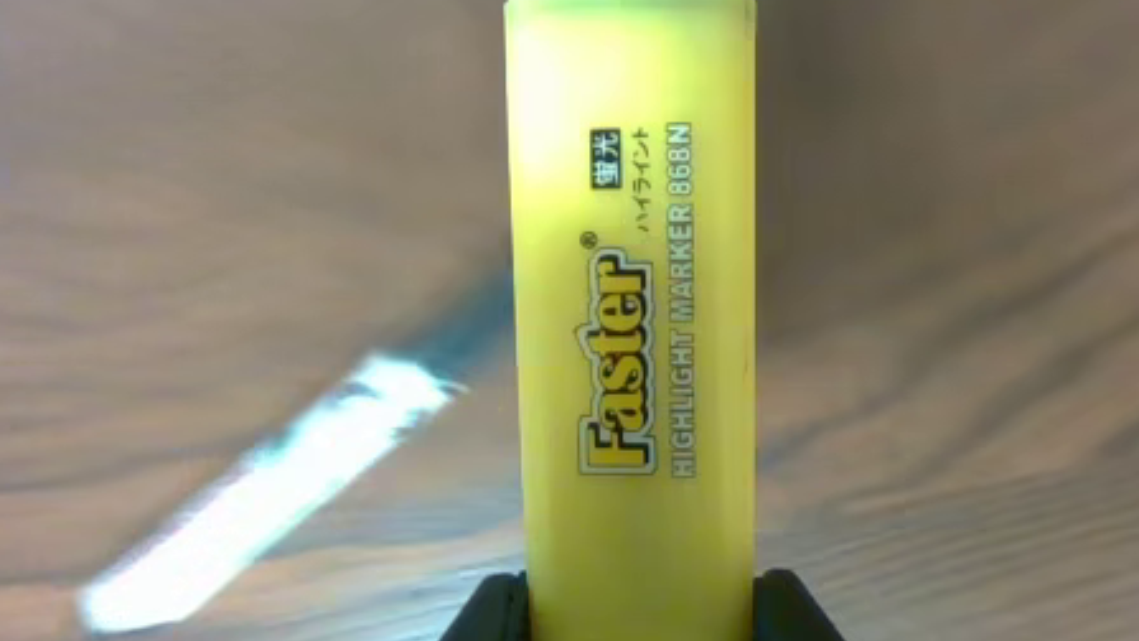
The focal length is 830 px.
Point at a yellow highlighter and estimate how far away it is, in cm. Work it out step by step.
Location: (629, 8)
Endpoints: (519, 351), (753, 351)
Size in the image = 753 - 519 = 234 px
Actual size: about 2.2 cm
Distance from the camera = focal length * actual size / size in the image = 830 * 2.2 / 234 = 7.8 cm
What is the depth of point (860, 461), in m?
0.219
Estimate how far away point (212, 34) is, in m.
0.233
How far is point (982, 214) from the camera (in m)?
0.223
